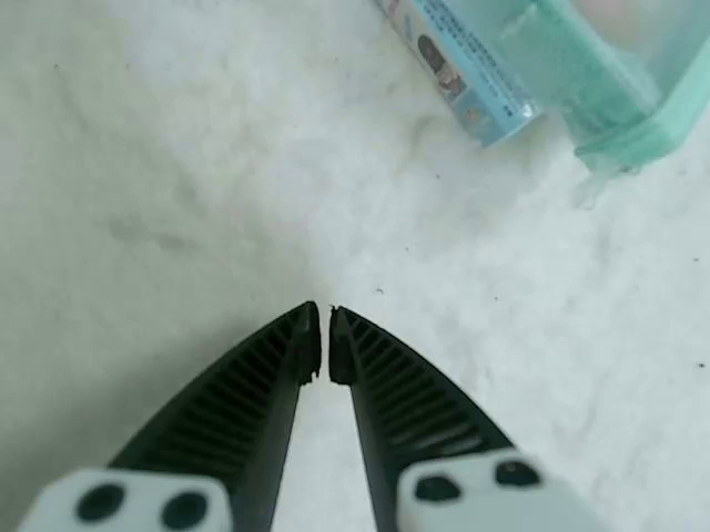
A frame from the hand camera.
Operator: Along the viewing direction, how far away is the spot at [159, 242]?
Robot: ~13 centimetres
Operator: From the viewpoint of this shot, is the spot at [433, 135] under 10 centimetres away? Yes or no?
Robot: No
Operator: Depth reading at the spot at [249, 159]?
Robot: ~14 centimetres
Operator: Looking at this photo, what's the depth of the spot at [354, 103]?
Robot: ~14 centimetres
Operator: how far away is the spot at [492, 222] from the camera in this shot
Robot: ~15 centimetres
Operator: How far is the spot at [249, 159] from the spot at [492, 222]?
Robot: ~7 centimetres
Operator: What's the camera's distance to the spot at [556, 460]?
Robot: ~14 centimetres
